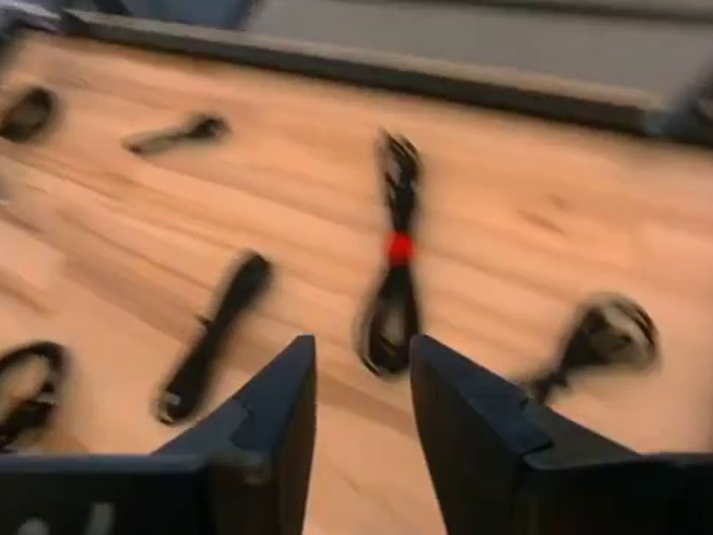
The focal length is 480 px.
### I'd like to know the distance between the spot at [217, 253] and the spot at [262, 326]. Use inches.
3.3 inches

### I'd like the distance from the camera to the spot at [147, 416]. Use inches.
14.7 inches

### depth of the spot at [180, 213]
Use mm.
447 millimetres

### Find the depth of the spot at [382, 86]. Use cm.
44.3 centimetres

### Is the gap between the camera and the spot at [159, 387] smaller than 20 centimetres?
no

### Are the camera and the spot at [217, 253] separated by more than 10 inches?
yes

